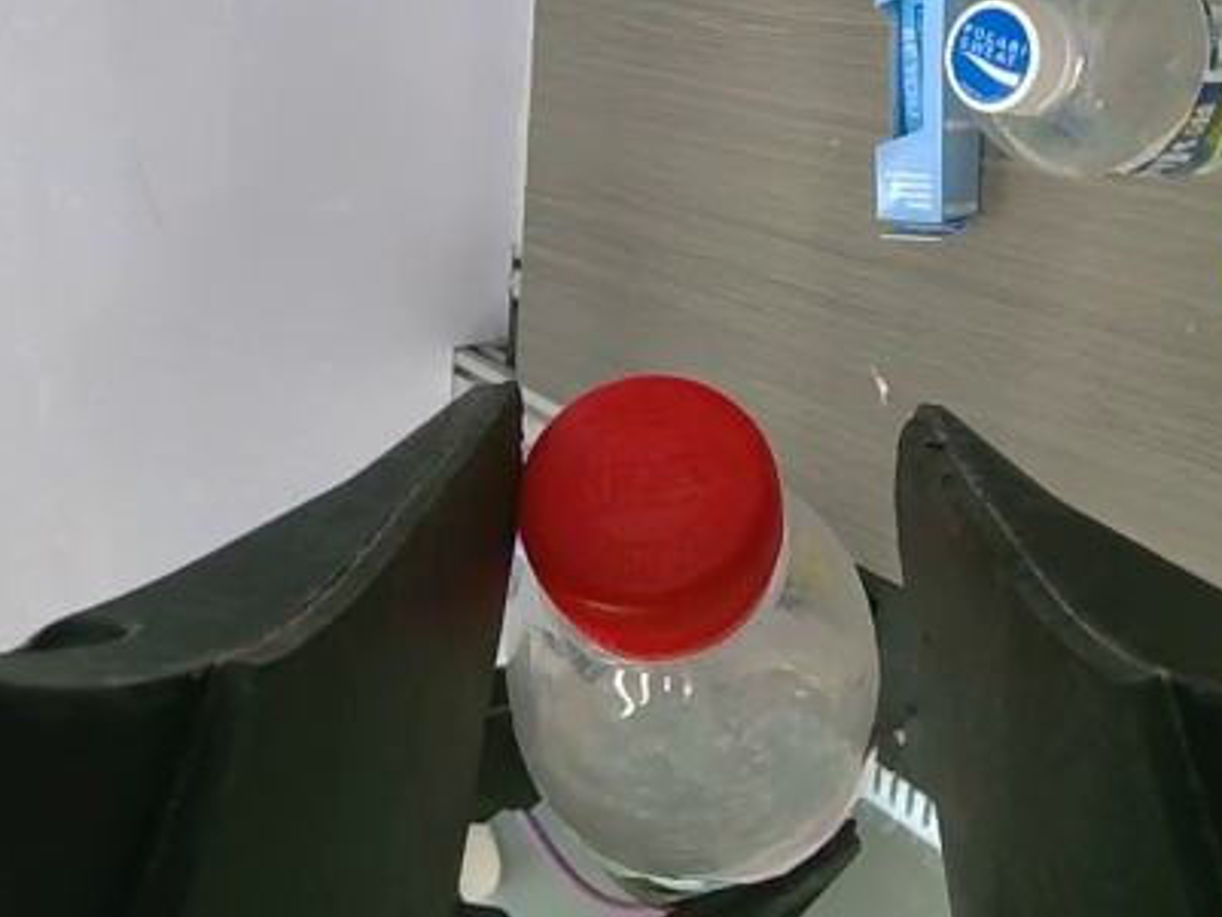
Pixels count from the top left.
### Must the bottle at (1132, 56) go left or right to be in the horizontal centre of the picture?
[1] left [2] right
[1] left

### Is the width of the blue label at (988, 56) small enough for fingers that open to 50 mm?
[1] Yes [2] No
[1] Yes

